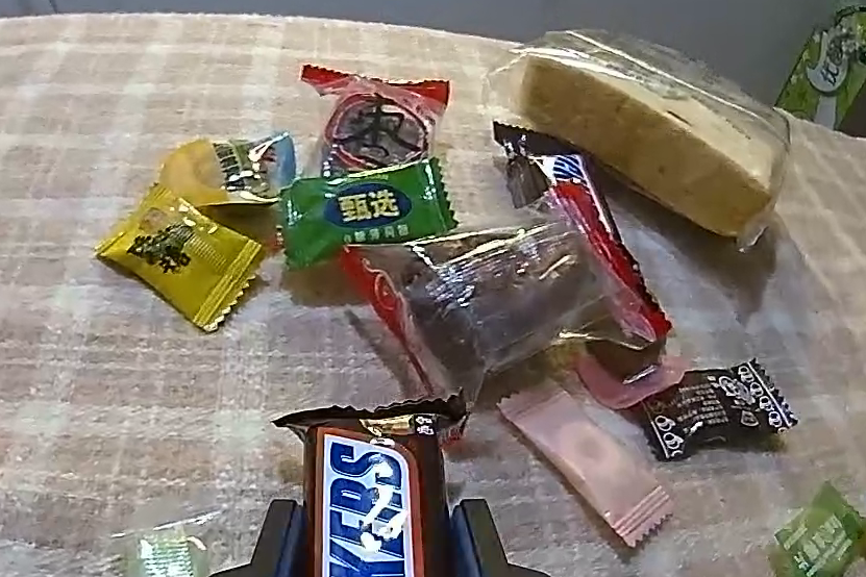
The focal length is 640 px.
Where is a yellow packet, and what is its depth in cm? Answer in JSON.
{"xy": [180, 256], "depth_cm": 16.5}
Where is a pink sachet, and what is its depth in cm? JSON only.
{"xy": [585, 470], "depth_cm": 14.7}
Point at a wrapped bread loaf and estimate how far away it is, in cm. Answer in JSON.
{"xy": [642, 147], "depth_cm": 21.3}
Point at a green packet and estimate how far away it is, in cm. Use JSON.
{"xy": [368, 209], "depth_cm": 16.8}
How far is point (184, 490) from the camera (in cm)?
13.2
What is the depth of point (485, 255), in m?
0.150
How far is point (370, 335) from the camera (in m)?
0.170
